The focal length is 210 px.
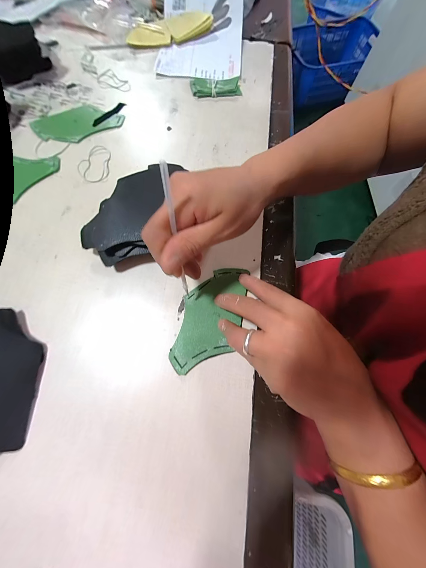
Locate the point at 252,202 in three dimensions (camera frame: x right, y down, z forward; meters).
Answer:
(0.033, -0.067, 0.173)

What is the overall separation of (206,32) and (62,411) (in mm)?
633

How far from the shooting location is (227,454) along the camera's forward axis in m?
0.20

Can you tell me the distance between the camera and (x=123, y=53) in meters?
0.38

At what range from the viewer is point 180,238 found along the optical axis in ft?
0.52

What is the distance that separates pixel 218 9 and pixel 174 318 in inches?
22.46

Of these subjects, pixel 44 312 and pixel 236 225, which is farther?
pixel 44 312

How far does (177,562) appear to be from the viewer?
0.17 m

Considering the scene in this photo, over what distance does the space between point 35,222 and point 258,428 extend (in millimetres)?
355

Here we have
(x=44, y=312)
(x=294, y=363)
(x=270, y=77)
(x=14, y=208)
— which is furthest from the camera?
(x=270, y=77)

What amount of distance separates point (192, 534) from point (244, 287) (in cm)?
22.3

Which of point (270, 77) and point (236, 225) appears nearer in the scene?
point (236, 225)

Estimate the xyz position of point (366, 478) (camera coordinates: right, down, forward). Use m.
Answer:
(0.109, 0.138, 0.149)

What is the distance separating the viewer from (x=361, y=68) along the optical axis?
1193mm

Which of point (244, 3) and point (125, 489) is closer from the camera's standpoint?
point (125, 489)

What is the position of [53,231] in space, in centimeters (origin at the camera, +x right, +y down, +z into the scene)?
(-20.1, -6.6, 26.4)

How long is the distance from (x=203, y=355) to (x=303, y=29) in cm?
204.4

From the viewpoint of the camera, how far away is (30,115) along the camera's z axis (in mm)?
325

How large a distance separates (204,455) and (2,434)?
0.18 m

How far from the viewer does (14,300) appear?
0.777ft

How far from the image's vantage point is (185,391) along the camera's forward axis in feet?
0.69

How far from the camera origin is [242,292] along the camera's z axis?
0.23m

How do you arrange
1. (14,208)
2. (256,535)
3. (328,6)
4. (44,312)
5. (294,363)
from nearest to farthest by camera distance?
(294,363) < (256,535) < (44,312) < (14,208) < (328,6)
